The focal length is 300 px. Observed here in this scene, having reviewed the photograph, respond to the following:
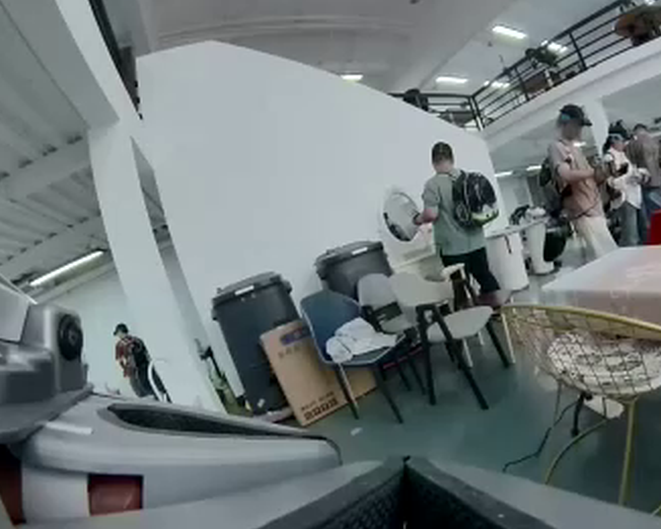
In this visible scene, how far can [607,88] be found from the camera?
298.9 centimetres

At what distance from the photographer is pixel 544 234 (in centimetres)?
343.3

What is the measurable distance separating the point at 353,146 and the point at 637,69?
3968 mm

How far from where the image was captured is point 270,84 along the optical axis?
3127 millimetres

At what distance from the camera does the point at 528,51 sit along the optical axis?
12.684ft

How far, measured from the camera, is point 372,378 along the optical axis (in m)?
2.10

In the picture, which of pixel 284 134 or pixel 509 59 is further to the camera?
pixel 509 59

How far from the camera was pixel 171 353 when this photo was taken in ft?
6.43

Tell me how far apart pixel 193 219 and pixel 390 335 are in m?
1.99

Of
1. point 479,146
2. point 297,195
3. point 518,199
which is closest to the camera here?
point 297,195

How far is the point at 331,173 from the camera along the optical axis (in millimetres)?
3081

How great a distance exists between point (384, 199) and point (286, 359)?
1.99m

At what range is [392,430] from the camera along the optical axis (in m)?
1.50

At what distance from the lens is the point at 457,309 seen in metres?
1.82

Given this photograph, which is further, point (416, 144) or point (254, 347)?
point (416, 144)

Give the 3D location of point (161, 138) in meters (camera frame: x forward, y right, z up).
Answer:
(2.724, -1.574, 1.159)

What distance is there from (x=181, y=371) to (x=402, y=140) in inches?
126.41

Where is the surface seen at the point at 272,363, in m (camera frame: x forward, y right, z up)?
(1.958, -0.392, -0.635)

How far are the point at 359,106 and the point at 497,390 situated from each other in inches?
128.17

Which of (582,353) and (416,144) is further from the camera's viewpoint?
(416,144)

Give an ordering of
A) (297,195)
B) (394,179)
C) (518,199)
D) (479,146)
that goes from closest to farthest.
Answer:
(297,195) < (394,179) < (479,146) < (518,199)

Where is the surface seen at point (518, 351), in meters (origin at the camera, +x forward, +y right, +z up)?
(1.758, 1.262, -0.581)

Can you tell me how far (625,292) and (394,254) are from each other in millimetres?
2548
